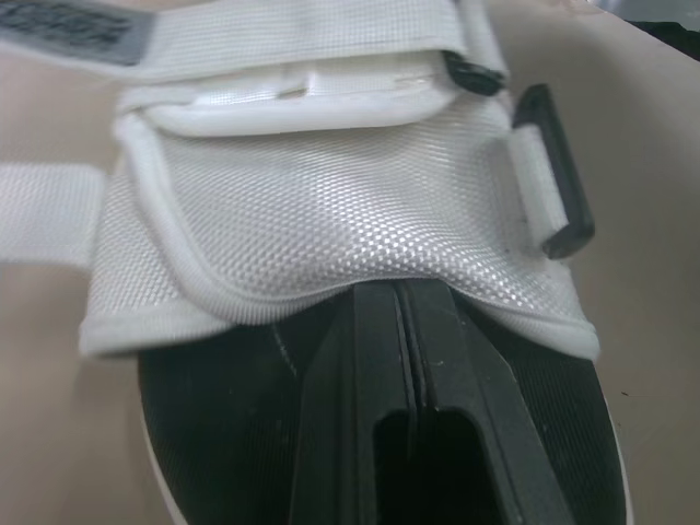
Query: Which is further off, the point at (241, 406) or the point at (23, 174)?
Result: The point at (23, 174)
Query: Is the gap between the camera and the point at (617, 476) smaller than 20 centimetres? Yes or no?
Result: Yes
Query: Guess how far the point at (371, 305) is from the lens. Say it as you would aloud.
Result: Seven centimetres
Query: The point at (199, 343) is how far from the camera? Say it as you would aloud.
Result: Nine centimetres
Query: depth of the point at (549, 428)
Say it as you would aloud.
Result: Eight centimetres
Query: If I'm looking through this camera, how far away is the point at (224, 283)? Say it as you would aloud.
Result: Eight centimetres
